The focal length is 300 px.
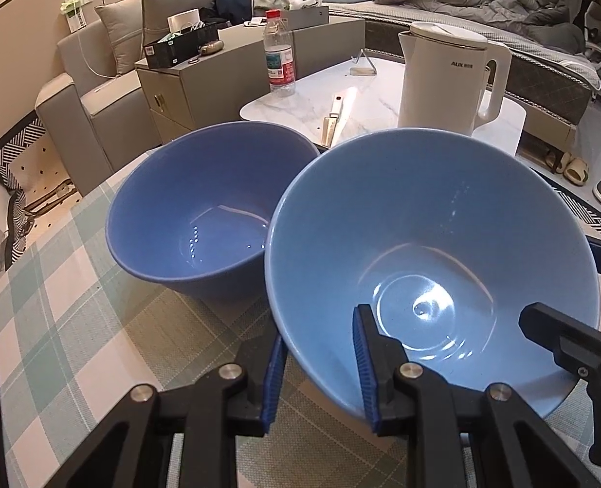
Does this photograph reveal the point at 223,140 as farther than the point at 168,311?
Yes

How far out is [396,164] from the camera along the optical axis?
17.0 cm

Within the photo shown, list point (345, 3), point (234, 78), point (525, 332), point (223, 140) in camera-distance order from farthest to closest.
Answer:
point (345, 3), point (234, 78), point (223, 140), point (525, 332)

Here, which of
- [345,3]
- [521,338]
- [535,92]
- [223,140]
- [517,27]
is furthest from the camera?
[345,3]

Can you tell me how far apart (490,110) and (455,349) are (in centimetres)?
50.0

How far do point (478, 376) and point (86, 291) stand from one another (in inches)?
13.68

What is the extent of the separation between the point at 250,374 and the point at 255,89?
79.1 cm

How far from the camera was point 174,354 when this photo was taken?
8.23 inches

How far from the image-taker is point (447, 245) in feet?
0.606

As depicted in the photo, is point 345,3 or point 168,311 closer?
point 168,311

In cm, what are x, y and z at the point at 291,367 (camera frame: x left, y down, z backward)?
(0.8, 8.7, -19.9)

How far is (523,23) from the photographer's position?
91.0 cm

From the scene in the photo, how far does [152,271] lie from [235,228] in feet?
0.314

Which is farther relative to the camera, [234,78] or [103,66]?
[103,66]

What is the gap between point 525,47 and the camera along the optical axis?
74.7cm

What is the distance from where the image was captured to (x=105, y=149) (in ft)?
3.322

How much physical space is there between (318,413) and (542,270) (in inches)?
6.63

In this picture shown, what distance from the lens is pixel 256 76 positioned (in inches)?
27.44

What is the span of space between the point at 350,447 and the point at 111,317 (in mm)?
229

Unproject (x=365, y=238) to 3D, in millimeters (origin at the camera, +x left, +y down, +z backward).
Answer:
(-40, -4, -180)

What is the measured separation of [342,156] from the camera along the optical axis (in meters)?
0.157

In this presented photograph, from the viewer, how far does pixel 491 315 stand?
0.159 metres

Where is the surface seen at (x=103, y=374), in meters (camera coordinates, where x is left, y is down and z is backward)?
(0.171, 0.112, -0.197)
